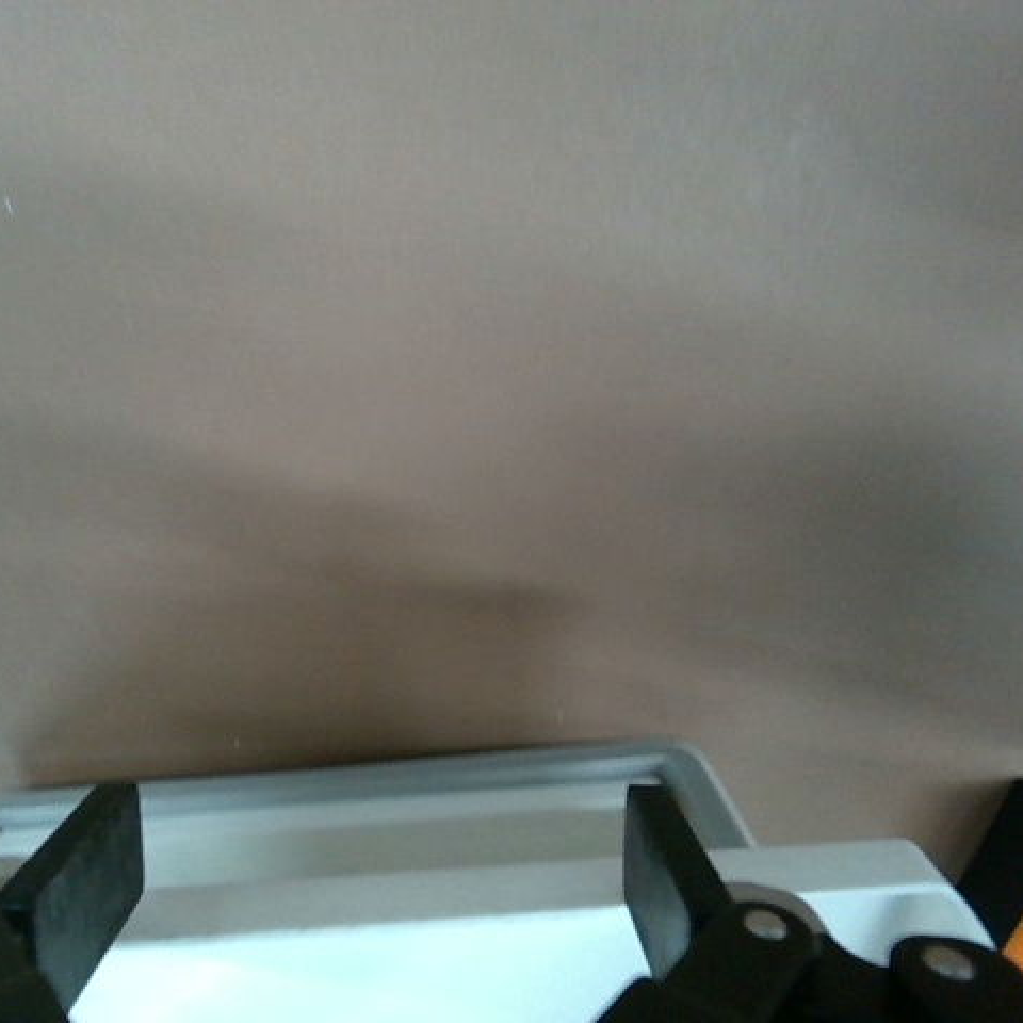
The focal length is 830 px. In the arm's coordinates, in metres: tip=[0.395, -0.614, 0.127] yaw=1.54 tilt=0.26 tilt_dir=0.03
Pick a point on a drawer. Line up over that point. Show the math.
Drawer: at (386, 821)
Going straight down, the gripper lands at: (398, 563)
Gap right in the picture ≈ -0.006 m
Gap up in the picture ≈ -0.092 m
Picture right, in the arm's axes = (cos(yaw), sin(yaw)) = (cos(1.54), sin(1.54)) = (0.031, 1.000)
Picture up, in the arm's axes = (-sin(yaw), cos(yaw)) = (-1.000, 0.031)
Move = gap right · picture right + gap up · picture up = -0.006 · (0.031, 1.000) + (-0.092) · (-1.000, 0.031) = (0.092, -0.009) m
New position = tip + move = (0.395, -0.614) + (0.092, -0.009) = (0.487, -0.623) m
Distance to move = √(0.092² + (-0.009)²) = 0.092 m
Lined up before the move (within 0.02 m)? 0.092 ≥ 0.02, so no
